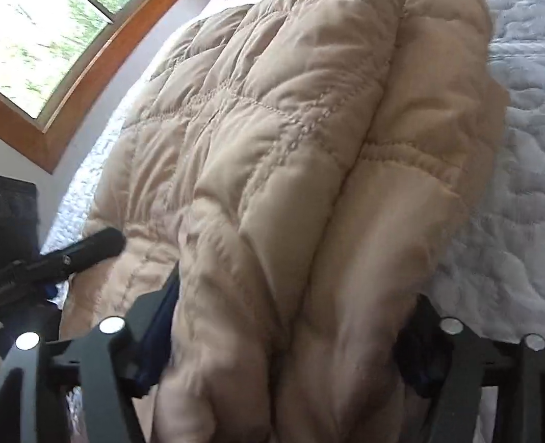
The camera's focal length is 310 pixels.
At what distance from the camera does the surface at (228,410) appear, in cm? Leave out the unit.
7.1
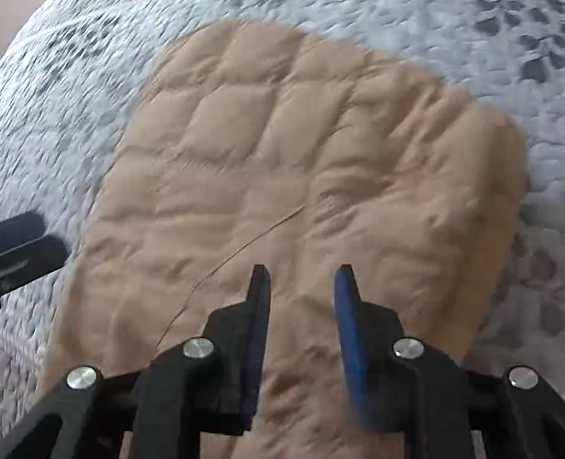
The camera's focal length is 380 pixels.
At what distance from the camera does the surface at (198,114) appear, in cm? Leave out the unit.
20.9
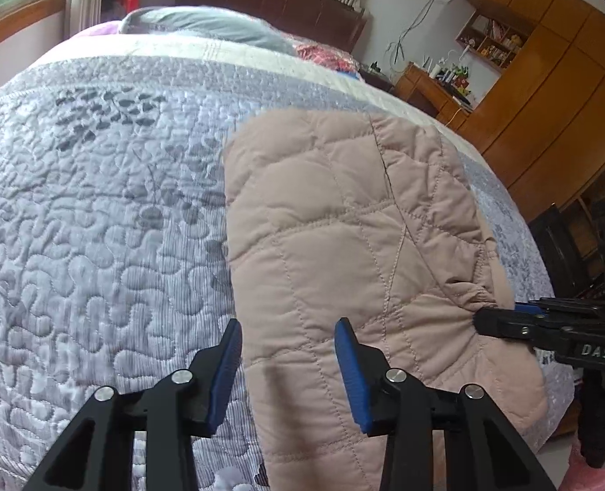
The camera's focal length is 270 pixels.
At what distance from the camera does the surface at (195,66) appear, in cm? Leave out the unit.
38.4
